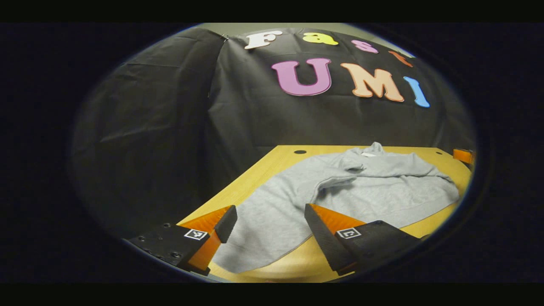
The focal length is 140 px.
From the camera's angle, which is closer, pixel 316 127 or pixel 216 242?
pixel 216 242

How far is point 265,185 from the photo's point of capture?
1.030ft

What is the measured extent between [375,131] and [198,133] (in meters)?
0.895

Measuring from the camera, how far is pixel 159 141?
15.13 inches

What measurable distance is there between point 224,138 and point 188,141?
204 millimetres

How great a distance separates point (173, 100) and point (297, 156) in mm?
561

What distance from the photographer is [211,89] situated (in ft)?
1.993

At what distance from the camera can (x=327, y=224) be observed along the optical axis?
0.089 meters

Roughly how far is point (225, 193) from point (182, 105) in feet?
1.506

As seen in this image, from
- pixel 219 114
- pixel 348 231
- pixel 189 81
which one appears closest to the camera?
pixel 348 231

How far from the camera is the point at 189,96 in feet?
1.541

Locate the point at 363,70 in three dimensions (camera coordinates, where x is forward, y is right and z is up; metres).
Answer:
(0.424, 0.450, 0.478)

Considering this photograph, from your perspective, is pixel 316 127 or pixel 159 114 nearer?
pixel 159 114

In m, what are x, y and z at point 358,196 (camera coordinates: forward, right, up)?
(0.211, 0.166, -0.090)

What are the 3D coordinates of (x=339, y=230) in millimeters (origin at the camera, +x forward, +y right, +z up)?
(77, 49, -62)

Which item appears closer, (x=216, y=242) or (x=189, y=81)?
(x=216, y=242)

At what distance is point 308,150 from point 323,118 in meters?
0.193

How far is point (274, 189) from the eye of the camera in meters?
0.291

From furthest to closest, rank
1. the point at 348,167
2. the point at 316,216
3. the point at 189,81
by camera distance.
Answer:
the point at 189,81 > the point at 348,167 > the point at 316,216

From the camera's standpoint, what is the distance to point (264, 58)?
20.45 inches

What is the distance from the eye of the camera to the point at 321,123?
23.58 inches

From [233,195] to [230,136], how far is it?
1.553ft

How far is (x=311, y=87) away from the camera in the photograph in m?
0.535
